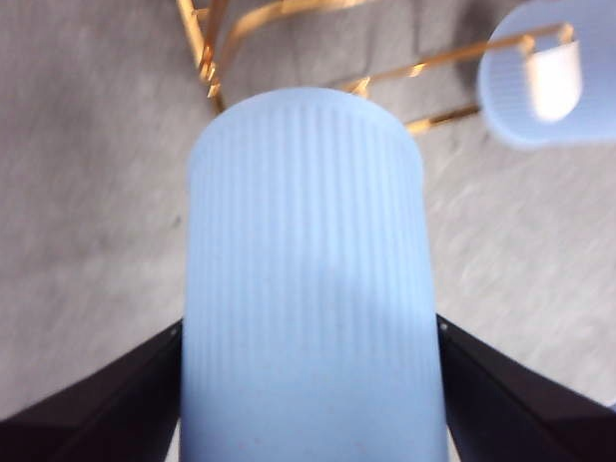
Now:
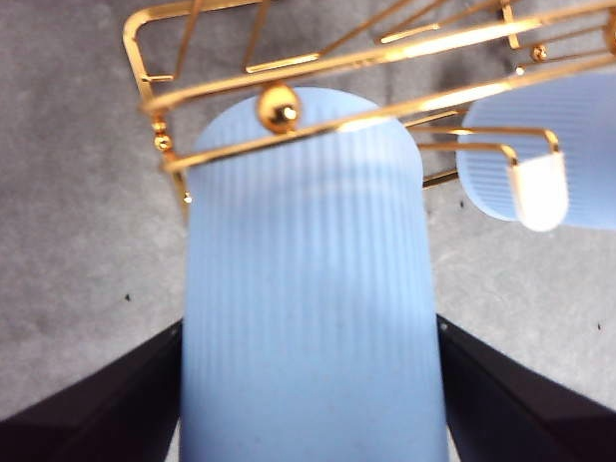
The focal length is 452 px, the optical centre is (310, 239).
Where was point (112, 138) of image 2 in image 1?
[161, 72]
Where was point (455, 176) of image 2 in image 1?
[480, 108]
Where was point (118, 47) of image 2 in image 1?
out of view
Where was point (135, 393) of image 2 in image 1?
on the gripper
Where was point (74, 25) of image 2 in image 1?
out of view
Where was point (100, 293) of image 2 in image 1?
[153, 217]
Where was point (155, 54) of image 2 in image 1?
out of view
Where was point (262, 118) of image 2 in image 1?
moved
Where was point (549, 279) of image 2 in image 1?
[571, 213]
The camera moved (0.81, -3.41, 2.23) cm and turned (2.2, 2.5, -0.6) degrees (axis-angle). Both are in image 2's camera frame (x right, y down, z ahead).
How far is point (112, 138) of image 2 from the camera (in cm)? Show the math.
In image 1: (161, 72)
Lens distortion: small
Corrected for the turn = (161, 72) rotated by (-2.2, -2.5, 0.6) degrees = (143, 87)
Disparity in y = 87 − 138 = -51 px
Pixels from centre = 87 − 239 = -152 px
Depth = (focal length × move down − pixels from centre × move ahead) / disparity = (452 × (-3.41) − (-152) × 2.23) / (-51) = (-1541.32 − (-338.96)) / (-51) = -1202.36 / (-51) = 23.6 cm
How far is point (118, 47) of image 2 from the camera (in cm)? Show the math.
In image 1: out of view, so can't triangulate
Depth ≈ 23.6 cm
